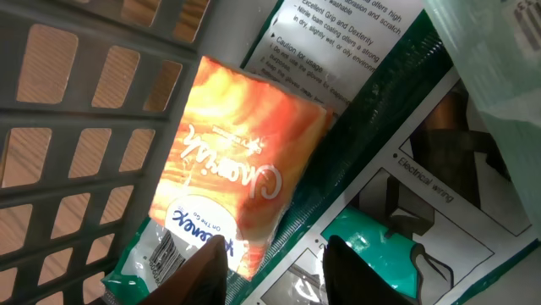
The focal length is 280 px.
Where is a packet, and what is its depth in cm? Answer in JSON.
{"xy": [252, 128], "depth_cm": 9.7}
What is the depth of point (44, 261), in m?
0.134
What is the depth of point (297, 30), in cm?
11.6
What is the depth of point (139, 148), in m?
0.138
